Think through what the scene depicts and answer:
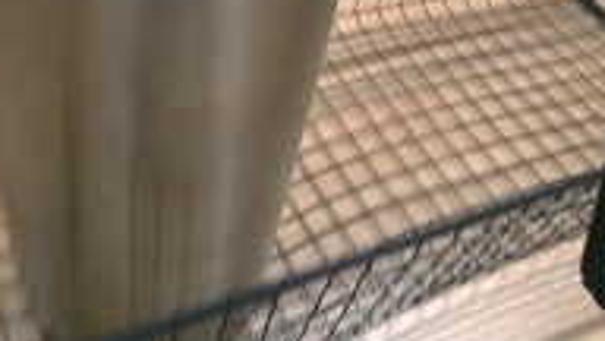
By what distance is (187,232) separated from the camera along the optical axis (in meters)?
0.155

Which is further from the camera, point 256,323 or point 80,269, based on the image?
point 256,323

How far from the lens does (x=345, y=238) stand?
0.262m

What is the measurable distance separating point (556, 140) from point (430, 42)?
75mm

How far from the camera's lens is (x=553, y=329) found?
254mm

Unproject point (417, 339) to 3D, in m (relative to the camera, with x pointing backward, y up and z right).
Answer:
(-0.242, -0.058, 0.038)

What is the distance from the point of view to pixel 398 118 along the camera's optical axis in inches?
12.07

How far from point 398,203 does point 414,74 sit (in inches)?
3.07

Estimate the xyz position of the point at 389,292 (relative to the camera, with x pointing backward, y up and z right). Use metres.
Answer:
(-0.251, -0.043, 0.030)

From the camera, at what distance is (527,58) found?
0.347 metres

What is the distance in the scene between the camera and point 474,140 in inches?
12.03

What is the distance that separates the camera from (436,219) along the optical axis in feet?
0.901

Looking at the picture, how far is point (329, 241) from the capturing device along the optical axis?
0.854ft

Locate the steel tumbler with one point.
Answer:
[137,77]

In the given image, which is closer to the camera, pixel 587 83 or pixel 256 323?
pixel 256 323

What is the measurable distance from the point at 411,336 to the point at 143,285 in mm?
111

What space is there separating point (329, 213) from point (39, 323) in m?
0.115
